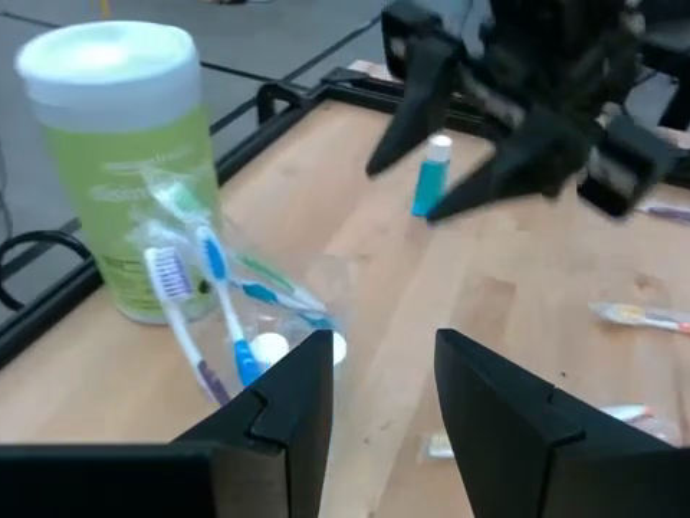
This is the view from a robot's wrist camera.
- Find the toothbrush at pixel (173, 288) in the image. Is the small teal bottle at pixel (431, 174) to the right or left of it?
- Right.
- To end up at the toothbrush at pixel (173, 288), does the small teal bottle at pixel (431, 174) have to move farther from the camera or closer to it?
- Closer.
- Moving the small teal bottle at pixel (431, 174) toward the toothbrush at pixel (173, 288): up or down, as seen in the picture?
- Down.
